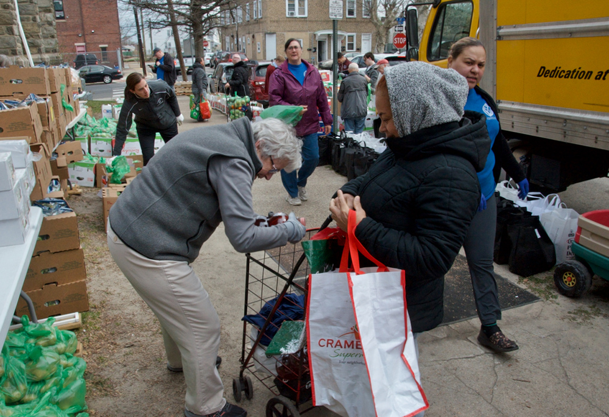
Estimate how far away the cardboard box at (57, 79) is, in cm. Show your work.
Endpoints: (51, 67), (55, 92)
Actual size ≈ 31.4 cm
Apparent size = √((55 - 51)² + (92 - 67)²) = 25 px
Focal length ≈ 460 px
Distance = focal length × actual size / apparent size = 460 × 31.4 / 25 = 577.8 cm
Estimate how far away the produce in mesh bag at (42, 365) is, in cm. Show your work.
Endpoints: (37, 345), (37, 381)
Actual size ≈ 18.4 cm
Apparent size = 381 - 345 = 36 px
Distance = focal length × actual size / apparent size = 460 × 18.4 / 36 = 235.1 cm
